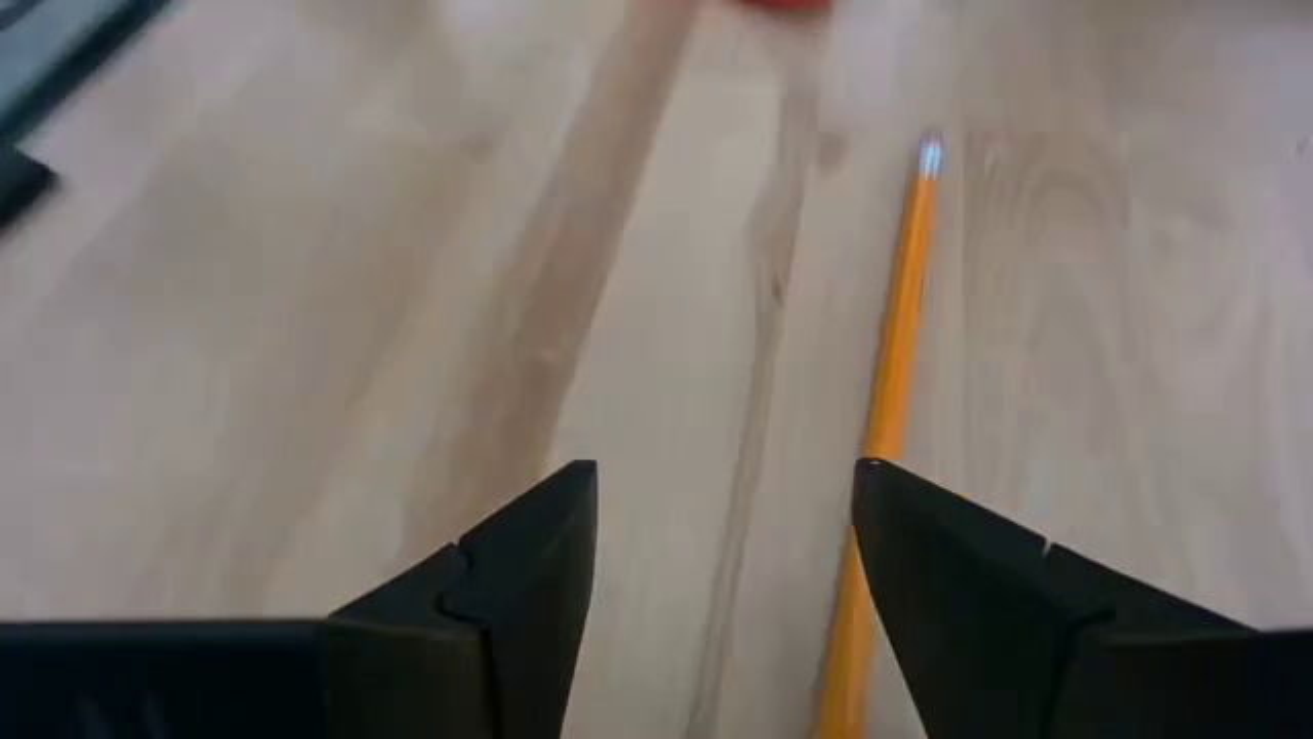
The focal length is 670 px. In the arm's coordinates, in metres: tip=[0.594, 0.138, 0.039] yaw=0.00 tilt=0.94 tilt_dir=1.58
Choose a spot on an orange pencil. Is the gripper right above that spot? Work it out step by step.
Orange pencil: at (883, 432)
Going straight down, the gripper lands at: (711, 555)
Gap right in the image ≈ 0.041 m
Gap up in the image ≈ 0.029 m
Image right, in the arm's axes = (cos(yaw), sin(yaw)) = (cos(0.00), sin(0.00)) = (1.000, 0.000)
Image up, in the arm's axes = (-sin(yaw), cos(yaw)) = (0.000, 1.000)
Move = gap right × image right + gap up × image up = 0.041 × (1.000, 0.000) + 0.029 × (0.000, 1.000) = (0.041, 0.029) m
Goal = tip + move = (0.594, 0.138) + (0.041, 0.029) = (0.635, 0.167) m
Distance to move = √(0.041² + 0.029²) = 0.050 m
Lined up (within 0.02 m)? 0.050 ≥ 0.02, so no
